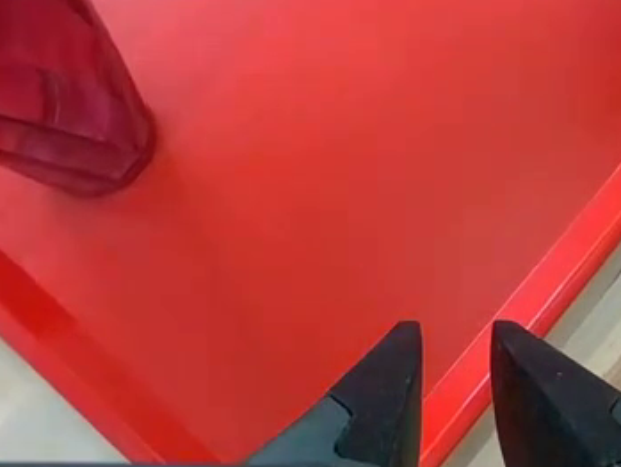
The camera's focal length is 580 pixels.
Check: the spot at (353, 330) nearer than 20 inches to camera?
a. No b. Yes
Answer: b
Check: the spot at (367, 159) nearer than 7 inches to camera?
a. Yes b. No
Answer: b
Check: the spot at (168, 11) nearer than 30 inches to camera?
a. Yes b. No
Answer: a
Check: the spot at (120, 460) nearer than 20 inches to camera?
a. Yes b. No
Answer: a
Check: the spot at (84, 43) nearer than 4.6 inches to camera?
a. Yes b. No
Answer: b
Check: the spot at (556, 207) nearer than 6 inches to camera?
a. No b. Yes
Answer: a
